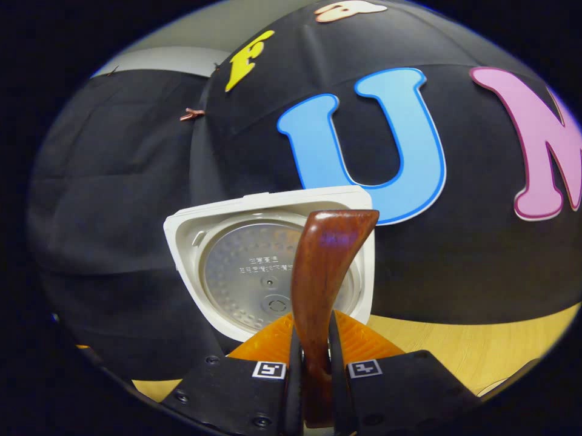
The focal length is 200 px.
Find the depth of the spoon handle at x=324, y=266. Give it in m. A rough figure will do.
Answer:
roughly 0.07 meters
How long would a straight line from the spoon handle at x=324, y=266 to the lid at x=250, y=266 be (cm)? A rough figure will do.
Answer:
roughly 14 centimeters
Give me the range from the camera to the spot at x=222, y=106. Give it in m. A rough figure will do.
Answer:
roughly 0.57 meters
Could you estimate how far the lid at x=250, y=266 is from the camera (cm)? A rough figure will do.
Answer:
roughly 19 centimeters
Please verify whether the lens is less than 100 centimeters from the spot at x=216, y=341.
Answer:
yes
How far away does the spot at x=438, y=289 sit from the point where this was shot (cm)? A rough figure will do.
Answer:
roughly 29 centimeters
